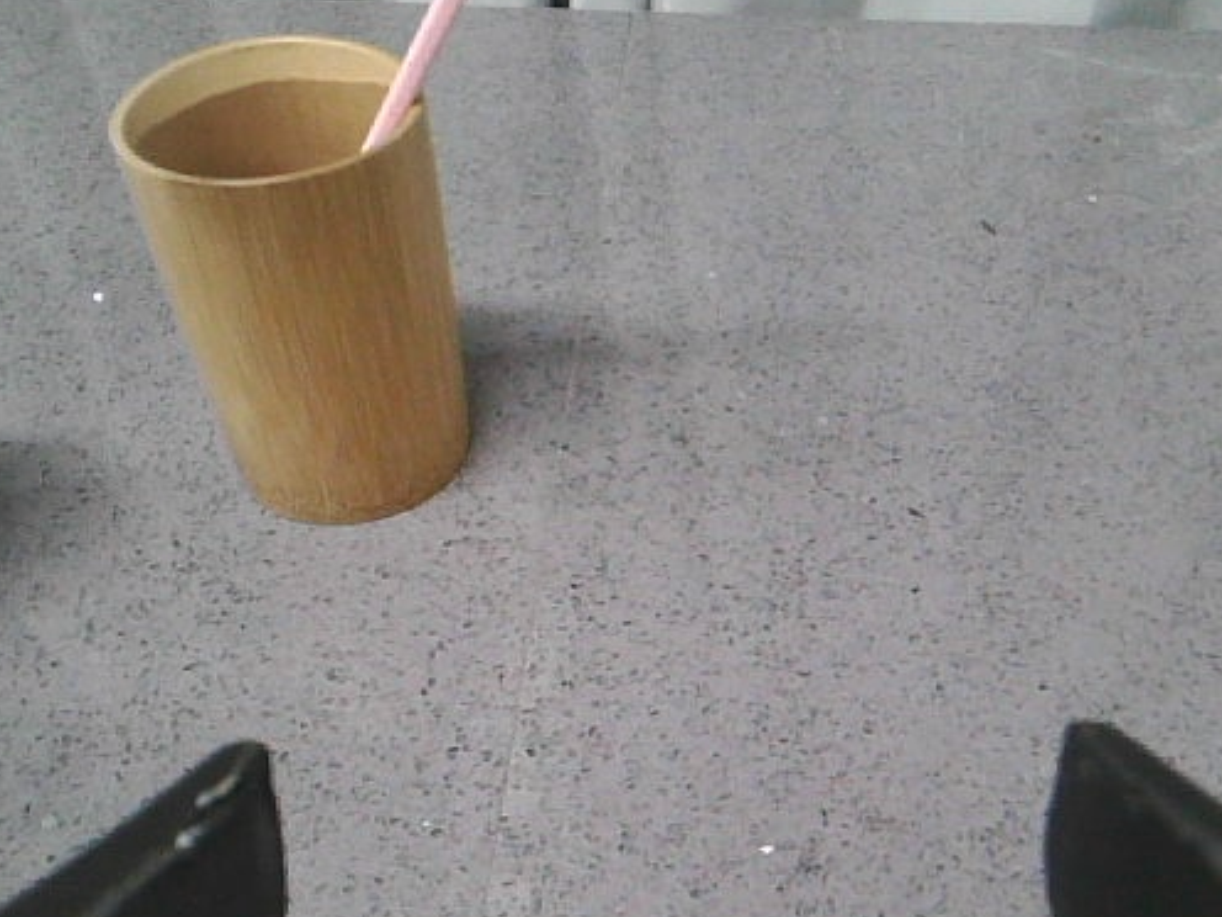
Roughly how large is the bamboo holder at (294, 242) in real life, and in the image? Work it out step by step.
True span: about 14.6 cm
Opposite edges: (238, 42), (407, 505)
Span in pixels = sqrt((407 - 238)^2 + (505 - 42)^2) = 493 px
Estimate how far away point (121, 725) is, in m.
0.344
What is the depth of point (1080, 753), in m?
0.107
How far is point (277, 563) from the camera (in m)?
0.385
